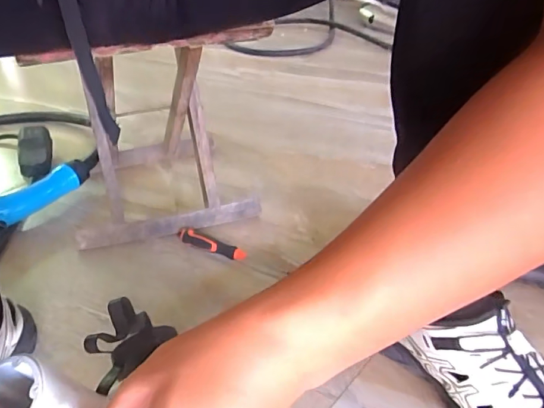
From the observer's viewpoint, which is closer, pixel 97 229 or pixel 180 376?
pixel 180 376

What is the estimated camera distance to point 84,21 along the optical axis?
0.376 metres

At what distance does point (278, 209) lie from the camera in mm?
698

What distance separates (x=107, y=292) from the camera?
0.537 m

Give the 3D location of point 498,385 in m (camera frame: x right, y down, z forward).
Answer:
(0.183, 0.151, 0.380)

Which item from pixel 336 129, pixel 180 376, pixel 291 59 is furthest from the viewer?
pixel 291 59

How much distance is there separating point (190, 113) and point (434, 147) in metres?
0.465

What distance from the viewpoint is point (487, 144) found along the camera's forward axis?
21.9 centimetres

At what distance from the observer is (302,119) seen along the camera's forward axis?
36.75 inches

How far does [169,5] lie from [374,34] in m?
1.192

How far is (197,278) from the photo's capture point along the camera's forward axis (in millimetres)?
572

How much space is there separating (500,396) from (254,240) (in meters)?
0.341

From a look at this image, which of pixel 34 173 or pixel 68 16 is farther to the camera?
pixel 34 173

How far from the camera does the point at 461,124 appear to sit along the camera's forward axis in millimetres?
235

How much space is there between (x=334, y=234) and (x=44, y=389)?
498 mm

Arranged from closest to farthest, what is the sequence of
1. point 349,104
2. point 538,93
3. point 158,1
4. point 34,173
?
1. point 538,93
2. point 158,1
3. point 34,173
4. point 349,104

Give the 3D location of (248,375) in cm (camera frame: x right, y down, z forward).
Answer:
(-1.1, 7.4, 18.4)

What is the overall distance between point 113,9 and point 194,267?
0.325m

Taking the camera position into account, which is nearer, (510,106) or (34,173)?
(510,106)

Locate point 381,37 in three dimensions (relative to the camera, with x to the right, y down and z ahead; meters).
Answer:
(0.311, -0.486, 1.426)

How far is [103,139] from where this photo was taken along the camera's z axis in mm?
592

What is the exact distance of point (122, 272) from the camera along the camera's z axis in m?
0.570

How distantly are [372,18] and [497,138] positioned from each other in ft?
4.847
